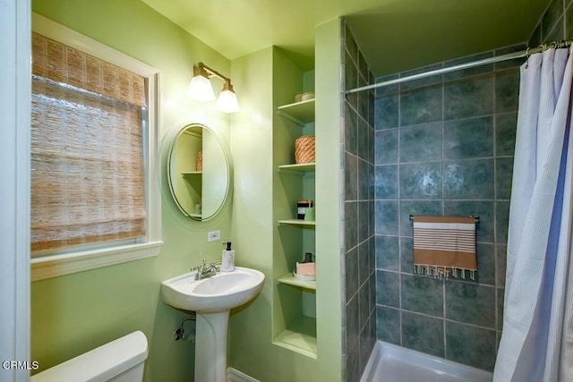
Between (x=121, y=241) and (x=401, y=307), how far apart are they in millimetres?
2121

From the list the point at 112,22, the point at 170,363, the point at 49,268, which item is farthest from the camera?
the point at 170,363

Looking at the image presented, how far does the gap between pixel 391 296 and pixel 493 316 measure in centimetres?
68

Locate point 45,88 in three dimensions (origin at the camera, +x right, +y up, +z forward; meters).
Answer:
(-1.02, 0.44, 1.03)

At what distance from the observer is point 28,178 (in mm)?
577

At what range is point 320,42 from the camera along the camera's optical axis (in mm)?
1501

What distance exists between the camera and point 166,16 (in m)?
1.47

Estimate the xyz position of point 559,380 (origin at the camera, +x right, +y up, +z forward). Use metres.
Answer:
(1.01, -0.71, 0.91)

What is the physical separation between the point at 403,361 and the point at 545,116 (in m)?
1.99

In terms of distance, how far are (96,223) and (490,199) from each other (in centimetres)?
247

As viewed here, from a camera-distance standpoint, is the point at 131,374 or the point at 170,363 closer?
the point at 131,374

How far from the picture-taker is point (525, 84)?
3.45 ft

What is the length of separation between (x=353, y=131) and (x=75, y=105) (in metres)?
1.49

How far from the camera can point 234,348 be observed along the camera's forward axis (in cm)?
185

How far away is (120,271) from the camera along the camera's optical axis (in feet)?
4.09

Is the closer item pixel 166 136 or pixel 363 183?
pixel 166 136

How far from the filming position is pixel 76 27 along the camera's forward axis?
1.12 meters

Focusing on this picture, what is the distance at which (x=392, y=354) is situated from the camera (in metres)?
2.06

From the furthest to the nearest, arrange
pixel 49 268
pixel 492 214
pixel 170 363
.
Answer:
pixel 492 214 > pixel 170 363 > pixel 49 268

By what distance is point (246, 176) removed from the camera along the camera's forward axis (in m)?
1.81

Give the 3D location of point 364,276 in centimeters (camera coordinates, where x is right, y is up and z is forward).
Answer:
(60, -65, 185)

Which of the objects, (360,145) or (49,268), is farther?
(360,145)

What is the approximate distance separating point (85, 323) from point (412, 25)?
240 cm
